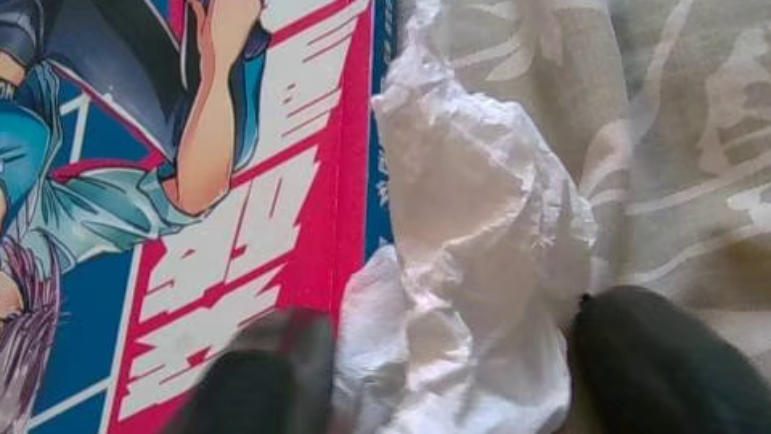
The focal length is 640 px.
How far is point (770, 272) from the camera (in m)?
0.112
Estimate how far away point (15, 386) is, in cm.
12.2
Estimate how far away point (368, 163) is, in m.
0.117
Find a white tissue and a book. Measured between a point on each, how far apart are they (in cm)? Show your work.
White tissue: at (452, 368), depth: about 9.1 cm
Book: at (163, 167), depth: about 12.9 cm
Offset across the image: about 6.9 cm
Depth offset = 12.9 - 9.1 = 3.8 cm
Straight-line distance = sqrt(offset across the image^2 + depth offset^2) = sqrt(6.9^2 + 3.8^2) = 7.9 cm
